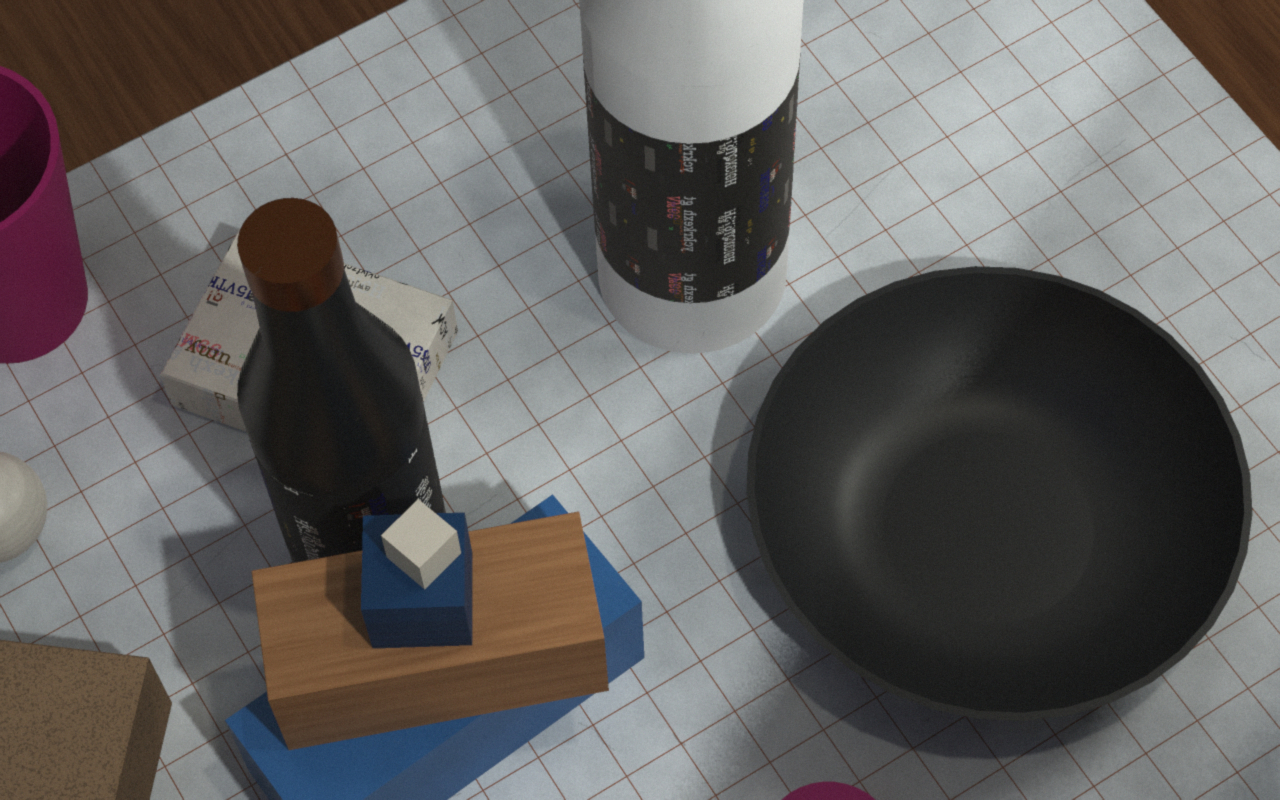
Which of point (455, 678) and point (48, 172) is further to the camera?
point (48, 172)

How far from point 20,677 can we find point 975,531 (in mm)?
355

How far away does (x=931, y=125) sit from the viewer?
3.451 ft

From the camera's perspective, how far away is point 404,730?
87.7cm

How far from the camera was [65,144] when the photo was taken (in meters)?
1.982

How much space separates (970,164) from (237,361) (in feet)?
1.013

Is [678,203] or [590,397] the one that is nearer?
[678,203]

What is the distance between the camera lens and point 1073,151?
1.045 metres

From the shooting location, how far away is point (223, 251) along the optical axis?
1031 millimetres

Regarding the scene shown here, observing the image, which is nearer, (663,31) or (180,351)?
(663,31)

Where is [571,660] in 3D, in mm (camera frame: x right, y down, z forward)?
(-23, 87, 851)

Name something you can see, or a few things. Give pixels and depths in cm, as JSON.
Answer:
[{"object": "bowl", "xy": [999, 493], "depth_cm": 96.9}, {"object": "block", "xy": [411, 604], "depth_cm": 81.0}]

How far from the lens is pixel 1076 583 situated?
0.951 metres

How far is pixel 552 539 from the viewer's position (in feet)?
2.808

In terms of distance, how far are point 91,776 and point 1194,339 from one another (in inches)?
17.86

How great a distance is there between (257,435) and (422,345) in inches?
6.05

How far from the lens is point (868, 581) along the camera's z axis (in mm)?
952

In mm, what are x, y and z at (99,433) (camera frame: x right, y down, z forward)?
(-211, 13, 993)
